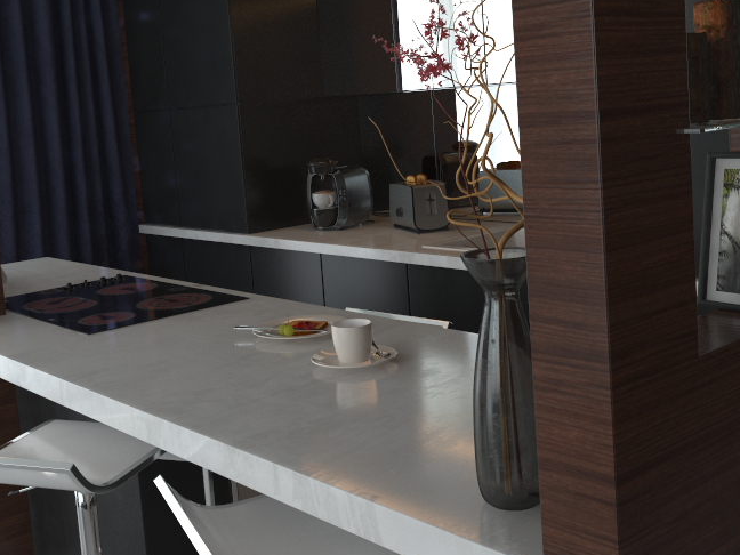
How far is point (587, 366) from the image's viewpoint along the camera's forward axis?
3.71 ft

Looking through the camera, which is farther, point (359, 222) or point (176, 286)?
point (359, 222)

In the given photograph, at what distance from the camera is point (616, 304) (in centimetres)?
111

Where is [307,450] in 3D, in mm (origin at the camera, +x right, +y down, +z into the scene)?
(-100, 276, 1641)

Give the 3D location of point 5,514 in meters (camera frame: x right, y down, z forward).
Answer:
(-1.08, 0.70, 3.01)

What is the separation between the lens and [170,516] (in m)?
2.52

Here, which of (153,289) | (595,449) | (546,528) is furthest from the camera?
(153,289)

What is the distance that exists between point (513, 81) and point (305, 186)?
120cm

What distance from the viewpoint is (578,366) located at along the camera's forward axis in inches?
44.9

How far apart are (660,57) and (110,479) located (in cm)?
132

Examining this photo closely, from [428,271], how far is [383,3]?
1.29 m

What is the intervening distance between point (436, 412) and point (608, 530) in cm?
65

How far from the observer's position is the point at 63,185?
4753 millimetres

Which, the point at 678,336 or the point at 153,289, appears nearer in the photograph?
the point at 678,336

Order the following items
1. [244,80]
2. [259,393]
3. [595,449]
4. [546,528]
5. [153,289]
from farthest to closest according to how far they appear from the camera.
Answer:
[244,80] > [153,289] > [259,393] > [546,528] > [595,449]

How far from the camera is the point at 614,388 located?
1.12 metres

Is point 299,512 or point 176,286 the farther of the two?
point 176,286

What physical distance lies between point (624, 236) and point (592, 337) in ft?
0.38

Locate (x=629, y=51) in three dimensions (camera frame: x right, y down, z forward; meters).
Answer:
(0.28, -0.24, 1.09)

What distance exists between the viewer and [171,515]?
252 centimetres

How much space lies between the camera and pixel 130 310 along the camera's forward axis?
2866 millimetres

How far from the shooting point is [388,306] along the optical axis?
3.72 m

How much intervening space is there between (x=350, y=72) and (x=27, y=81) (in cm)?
151
